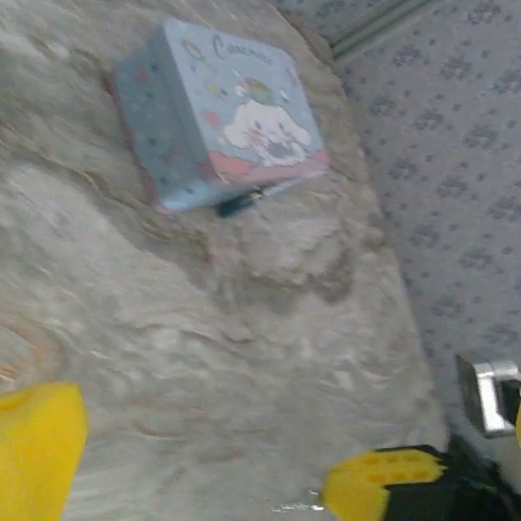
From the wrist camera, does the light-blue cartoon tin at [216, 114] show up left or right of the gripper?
left
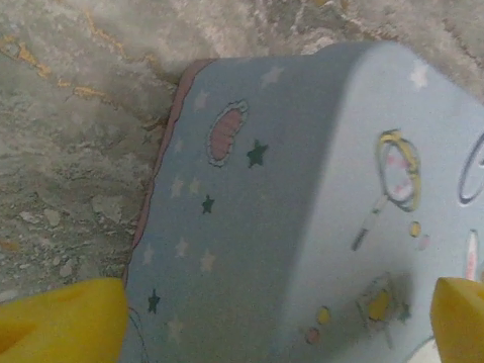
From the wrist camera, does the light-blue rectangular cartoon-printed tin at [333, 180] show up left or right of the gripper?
right
